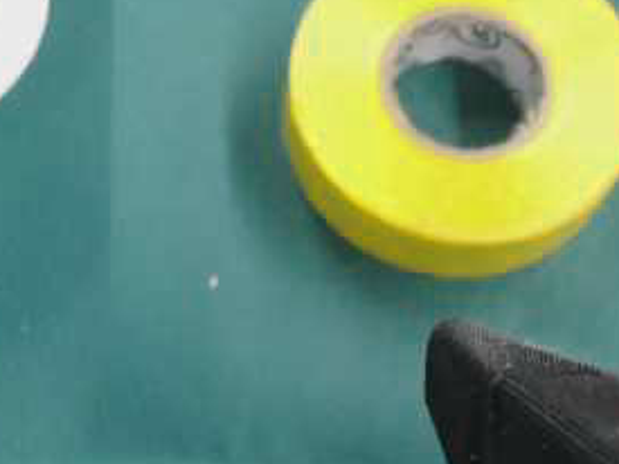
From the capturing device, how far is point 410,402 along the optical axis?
30.0cm

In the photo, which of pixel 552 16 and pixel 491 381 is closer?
pixel 491 381

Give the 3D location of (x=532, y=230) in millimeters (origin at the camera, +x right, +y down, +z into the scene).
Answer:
(45, 0, 298)

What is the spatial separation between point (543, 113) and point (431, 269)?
4.0 centimetres

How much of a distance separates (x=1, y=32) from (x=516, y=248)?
0.113 metres

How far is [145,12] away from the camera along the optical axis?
1.076 feet

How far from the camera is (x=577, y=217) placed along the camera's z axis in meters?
0.301

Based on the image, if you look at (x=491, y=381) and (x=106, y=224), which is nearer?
(x=491, y=381)

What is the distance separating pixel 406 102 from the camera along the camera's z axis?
0.327 m

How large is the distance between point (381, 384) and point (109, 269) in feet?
0.204

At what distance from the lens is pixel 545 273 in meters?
0.314

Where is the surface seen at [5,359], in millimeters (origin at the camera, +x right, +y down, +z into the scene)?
(-63, 26, 292)

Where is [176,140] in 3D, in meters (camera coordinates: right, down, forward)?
(-0.029, -0.020, 0.316)

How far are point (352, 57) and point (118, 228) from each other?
0.202ft

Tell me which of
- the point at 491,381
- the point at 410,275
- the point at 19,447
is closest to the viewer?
the point at 491,381

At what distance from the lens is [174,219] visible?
30.9 cm

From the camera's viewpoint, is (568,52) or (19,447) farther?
(568,52)

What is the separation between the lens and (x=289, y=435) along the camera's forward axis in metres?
0.293

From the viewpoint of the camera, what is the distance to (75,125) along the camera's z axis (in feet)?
1.033

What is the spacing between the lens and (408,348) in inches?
11.97

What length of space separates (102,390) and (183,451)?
2.1cm

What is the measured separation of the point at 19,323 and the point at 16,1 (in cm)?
6.7

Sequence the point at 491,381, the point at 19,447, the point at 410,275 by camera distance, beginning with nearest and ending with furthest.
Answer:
the point at 491,381, the point at 19,447, the point at 410,275
